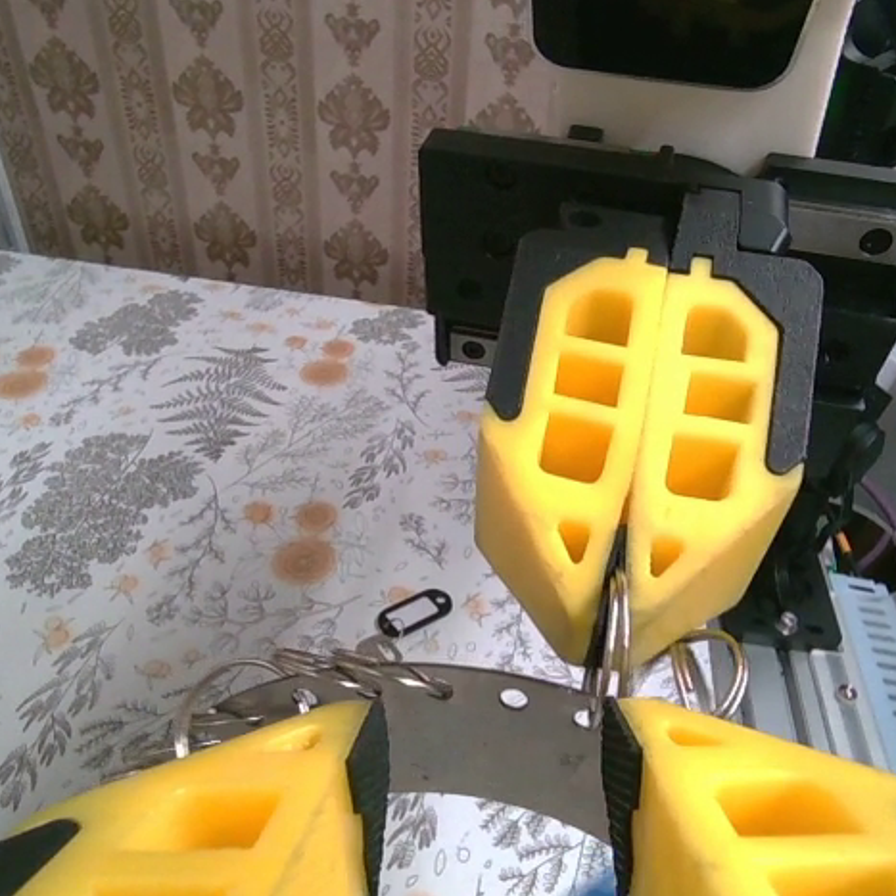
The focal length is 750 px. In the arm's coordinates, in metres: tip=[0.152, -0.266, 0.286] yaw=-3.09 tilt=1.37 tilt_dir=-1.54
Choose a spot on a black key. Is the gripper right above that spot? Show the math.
Black key: at (409, 616)
Going straight down, the gripper lands: below the picture
Gap right in the picture ~ -0.030 m
Gap up in the picture ~ 0.244 m
Picture right, in the arm's axes = (cos(yaw), sin(yaw)) = (cos(-3.09), sin(-3.09)) = (-0.999, -0.052)
Picture up, in the arm's axes = (-sin(yaw), cos(yaw)) = (0.052, -0.999)
Move = gap right * picture right + gap up * picture up = -0.030 * (-0.999, -0.052) + 0.244 * (0.052, -0.999) = (0.043, -0.242) m
New position = tip + move = (0.152, -0.266) + (0.043, -0.242) = (0.195, -0.508) m
Distance to move = sqrt(0.043**2 + (-0.242)**2) = 0.246 m
Lined up (within 0.02 m)? 0.246 >= 0.02, so no
